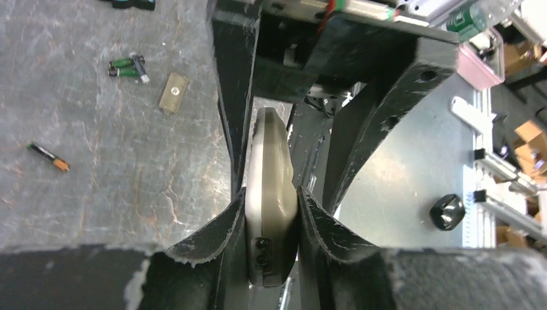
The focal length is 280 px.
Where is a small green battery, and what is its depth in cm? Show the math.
Position in the image: (129, 72)
Opposite edges: (108, 71), (138, 72)
Apparent span = sqrt((138 - 108)^2 + (72 - 71)^2) = 30 px
Actual span ≈ 3.6 cm
Distance = focal length * actual span / apparent span = 280 * 3.6 / 30 = 33.6 cm
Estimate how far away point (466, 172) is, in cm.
66.5
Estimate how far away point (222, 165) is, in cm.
39.4
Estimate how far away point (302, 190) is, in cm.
13.1
